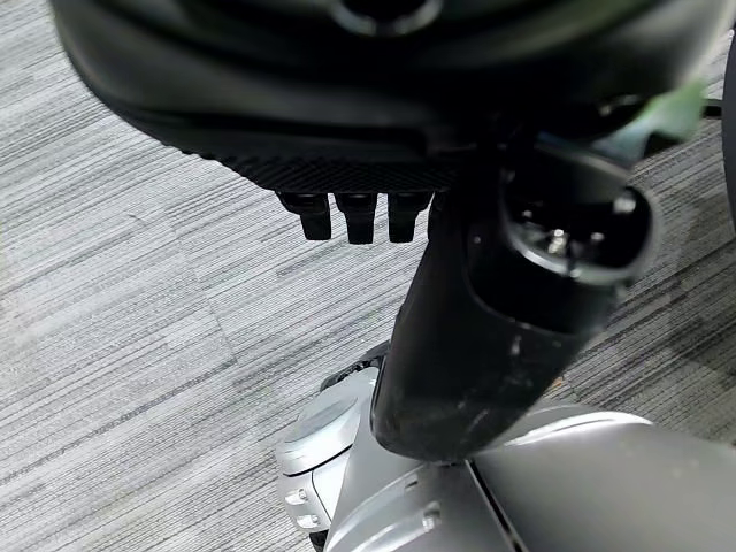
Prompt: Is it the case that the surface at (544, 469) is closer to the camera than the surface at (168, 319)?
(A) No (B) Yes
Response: B

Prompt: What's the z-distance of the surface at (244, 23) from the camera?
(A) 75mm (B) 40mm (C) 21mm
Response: B

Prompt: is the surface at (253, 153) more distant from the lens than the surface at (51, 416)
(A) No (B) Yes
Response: A

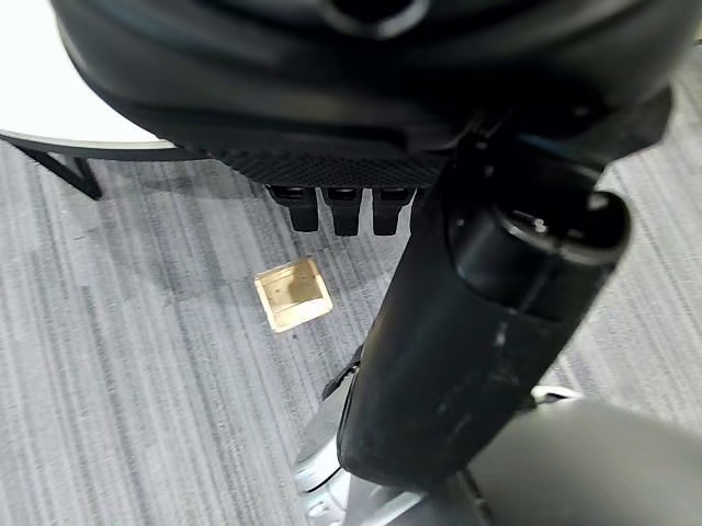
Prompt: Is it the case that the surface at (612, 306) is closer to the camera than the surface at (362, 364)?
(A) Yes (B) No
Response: B

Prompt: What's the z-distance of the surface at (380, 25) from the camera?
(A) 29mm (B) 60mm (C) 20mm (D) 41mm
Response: D

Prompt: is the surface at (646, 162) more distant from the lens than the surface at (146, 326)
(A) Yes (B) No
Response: A

